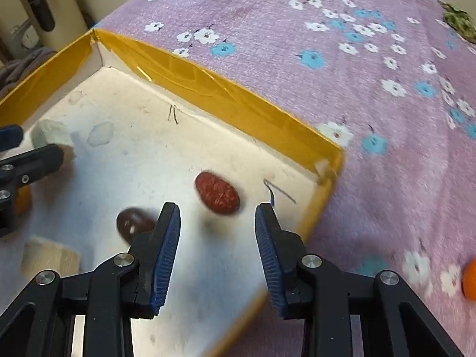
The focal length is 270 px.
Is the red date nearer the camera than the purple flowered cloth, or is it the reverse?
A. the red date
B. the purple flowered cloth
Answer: A
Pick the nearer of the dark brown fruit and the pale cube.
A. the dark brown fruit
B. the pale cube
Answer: A
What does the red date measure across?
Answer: 0.8 inches
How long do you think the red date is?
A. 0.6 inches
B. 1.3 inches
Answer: B
